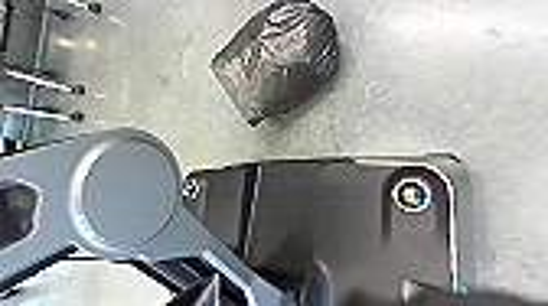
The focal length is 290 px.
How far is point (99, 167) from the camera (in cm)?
27.8
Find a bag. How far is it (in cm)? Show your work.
Position in the image: (282, 60)
Endpoints: (230, 92), (332, 21)
Apparent size = √((332 − 230)² + (92 − 21)²) = 124 px
Real size ≈ 31.6 cm
Distance from the camera = focal length × real size ÷ apparent size = 290 × 31.6 ÷ 124 = 73.9 cm
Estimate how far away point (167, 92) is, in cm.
132.0
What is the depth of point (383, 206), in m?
0.487
